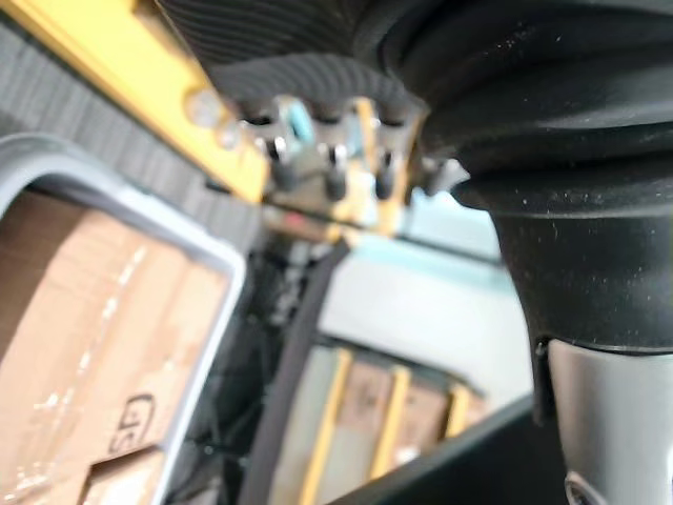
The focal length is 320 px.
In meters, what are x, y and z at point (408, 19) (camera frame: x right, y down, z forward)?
(0.011, -0.043, 0.057)

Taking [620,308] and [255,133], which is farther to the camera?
[255,133]

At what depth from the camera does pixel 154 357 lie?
39.3 cm

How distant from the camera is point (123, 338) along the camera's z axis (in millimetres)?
342

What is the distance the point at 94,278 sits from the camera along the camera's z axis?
292 mm

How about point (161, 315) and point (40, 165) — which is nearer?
point (40, 165)

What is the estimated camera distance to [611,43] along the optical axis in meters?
0.043

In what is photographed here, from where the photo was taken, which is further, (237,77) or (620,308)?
(237,77)

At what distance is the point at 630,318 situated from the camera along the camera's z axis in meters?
0.060

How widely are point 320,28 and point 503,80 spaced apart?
50 millimetres

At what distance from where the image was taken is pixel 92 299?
29.5 cm

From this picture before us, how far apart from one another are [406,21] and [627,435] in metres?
0.097

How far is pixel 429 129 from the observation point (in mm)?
68

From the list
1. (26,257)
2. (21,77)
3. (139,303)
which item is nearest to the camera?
(26,257)

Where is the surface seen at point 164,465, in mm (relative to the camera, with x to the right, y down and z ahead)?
(-264, 290, 449)

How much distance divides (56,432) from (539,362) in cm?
40.7

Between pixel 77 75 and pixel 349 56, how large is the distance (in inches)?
34.42

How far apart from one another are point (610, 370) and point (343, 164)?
123mm

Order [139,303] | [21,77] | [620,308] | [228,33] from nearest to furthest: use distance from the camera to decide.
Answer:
[620,308] < [228,33] < [139,303] < [21,77]

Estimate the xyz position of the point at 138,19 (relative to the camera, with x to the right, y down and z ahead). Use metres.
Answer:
(-0.374, -0.428, 0.552)

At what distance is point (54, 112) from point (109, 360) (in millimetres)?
616

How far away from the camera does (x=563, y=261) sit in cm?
6.2

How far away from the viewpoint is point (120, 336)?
0.338 metres
